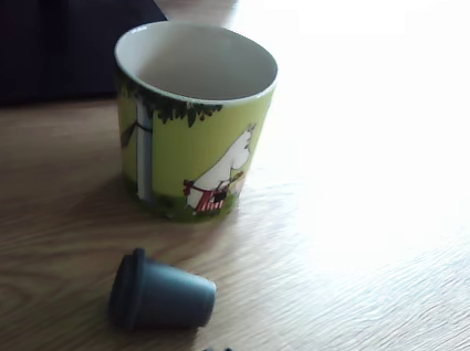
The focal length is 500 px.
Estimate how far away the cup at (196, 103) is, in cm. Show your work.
Real size ≈ 10.7 cm
Endpoints: (196, 24), (196, 220)
Size in pixels = 220 - 24 = 196 px
Depth = focal length × real size / size in pixels = 500 × 10.7 / 196 = 27.3 cm
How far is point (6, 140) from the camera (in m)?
0.314
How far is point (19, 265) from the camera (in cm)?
24.7
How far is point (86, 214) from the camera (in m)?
0.277
